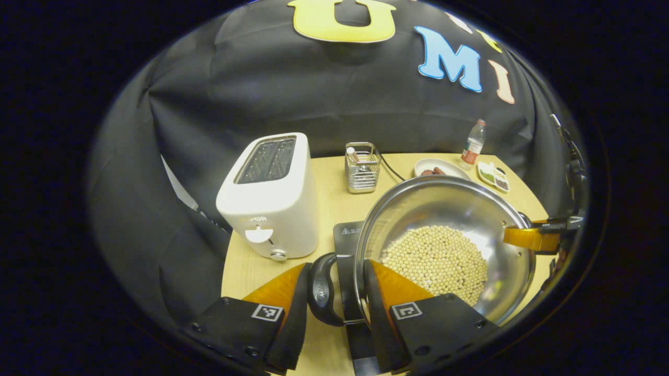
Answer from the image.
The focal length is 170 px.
What distance is the point at column 290, row 201 from the camera at in cm?
20.0cm.
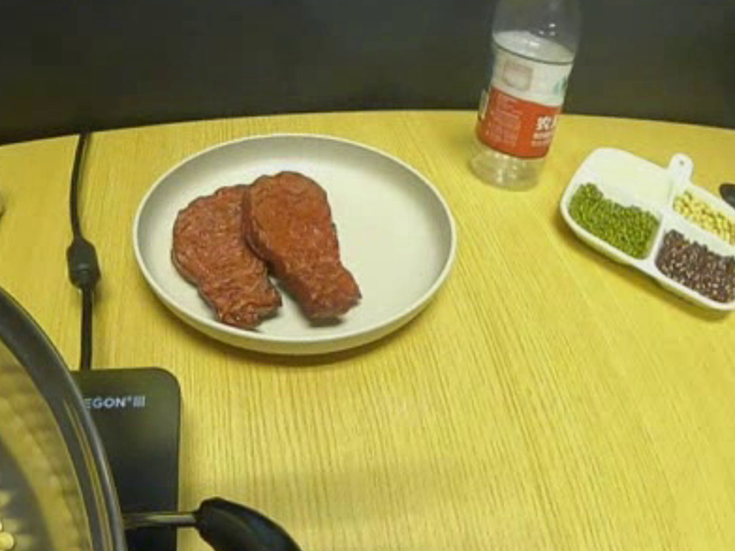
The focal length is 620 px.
What distance is the point at column 343, row 463 from the camera at in cm?
29.8cm.
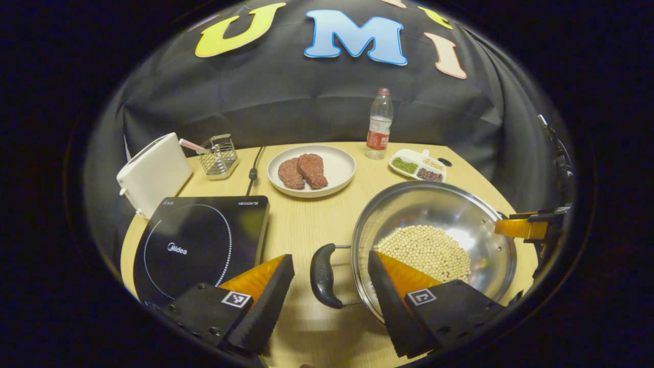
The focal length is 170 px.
What distance is the point at column 317, row 80 from the camera at in cm?
40.5cm.
